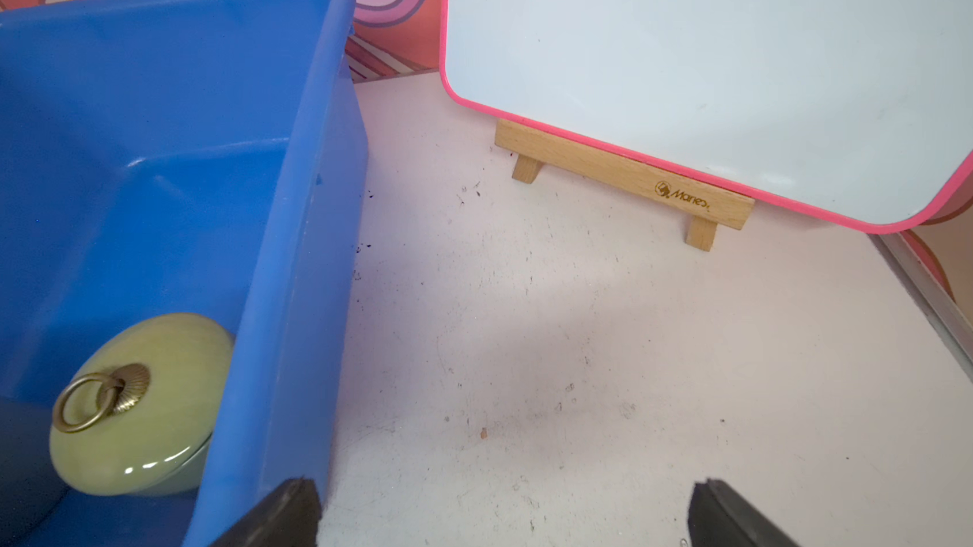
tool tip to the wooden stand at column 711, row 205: 0.238 meters
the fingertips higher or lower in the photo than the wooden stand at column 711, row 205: lower
